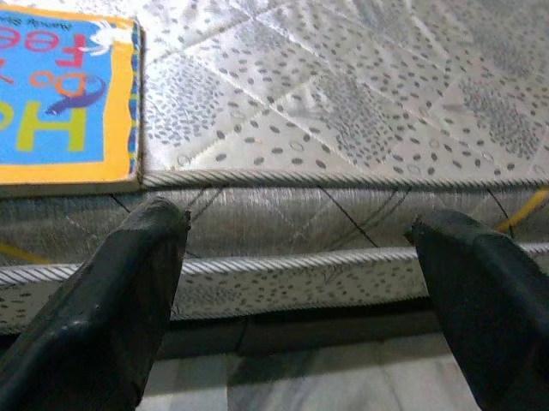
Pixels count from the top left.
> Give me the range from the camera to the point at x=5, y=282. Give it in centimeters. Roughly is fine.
around 24 cm
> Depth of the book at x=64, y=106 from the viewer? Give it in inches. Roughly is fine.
around 9 in
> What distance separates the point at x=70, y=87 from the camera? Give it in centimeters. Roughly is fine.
around 25 cm
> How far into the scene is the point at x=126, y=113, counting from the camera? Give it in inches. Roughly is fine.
around 10 in
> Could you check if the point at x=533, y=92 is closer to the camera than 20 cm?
no
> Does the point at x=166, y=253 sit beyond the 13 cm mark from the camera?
no
